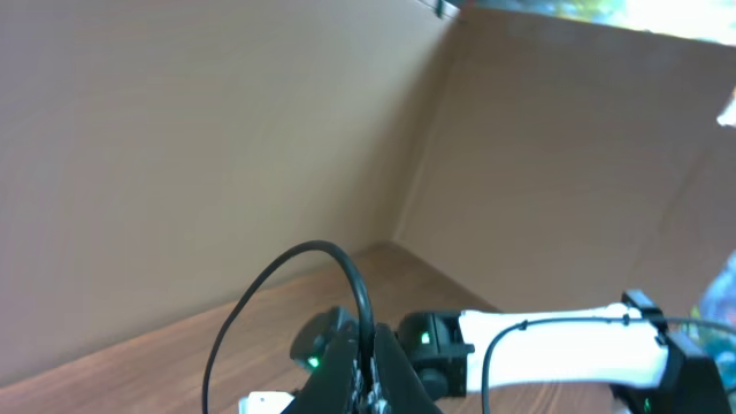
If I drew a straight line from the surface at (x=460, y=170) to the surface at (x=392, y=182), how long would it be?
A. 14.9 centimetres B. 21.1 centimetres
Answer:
B
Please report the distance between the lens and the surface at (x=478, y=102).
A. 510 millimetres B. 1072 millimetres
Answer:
B
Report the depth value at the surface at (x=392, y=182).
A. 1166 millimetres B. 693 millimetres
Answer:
A
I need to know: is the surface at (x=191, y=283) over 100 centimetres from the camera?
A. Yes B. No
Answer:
B
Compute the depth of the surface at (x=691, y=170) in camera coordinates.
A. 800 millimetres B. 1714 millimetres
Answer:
A
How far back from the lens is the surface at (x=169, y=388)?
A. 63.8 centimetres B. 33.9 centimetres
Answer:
A
